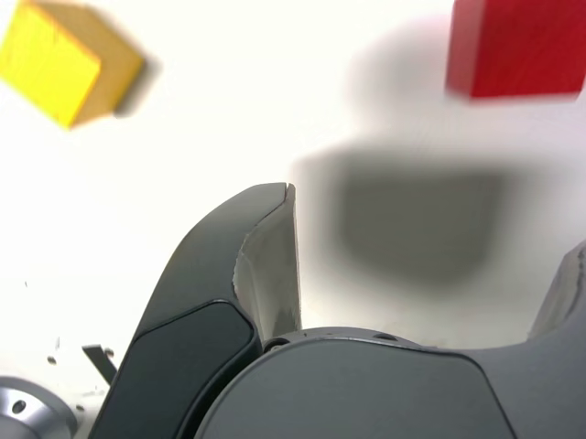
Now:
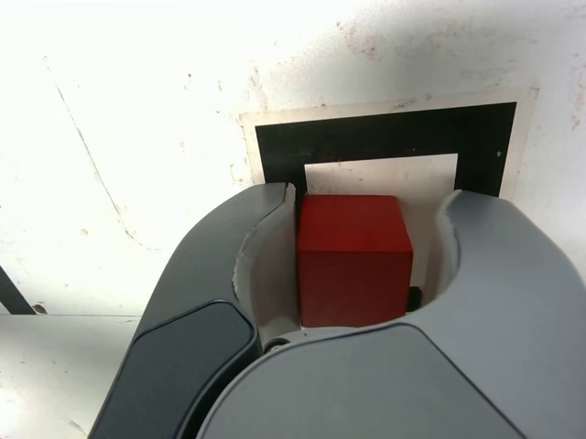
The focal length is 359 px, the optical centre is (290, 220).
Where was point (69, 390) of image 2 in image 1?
out of view
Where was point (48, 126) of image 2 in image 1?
hidden
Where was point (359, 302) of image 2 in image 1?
out of view
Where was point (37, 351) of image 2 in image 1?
out of view
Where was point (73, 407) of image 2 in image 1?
out of view
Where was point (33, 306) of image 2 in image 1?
out of view
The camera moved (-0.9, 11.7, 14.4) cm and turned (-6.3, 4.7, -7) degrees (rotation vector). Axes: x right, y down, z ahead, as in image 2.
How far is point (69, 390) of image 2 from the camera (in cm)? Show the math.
In image 1: out of view, so can't triangulate
Depth ≈ 27.9 cm
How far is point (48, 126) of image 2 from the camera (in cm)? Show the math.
In image 1: hidden, so can't triangulate
Depth ≈ 15.6 cm
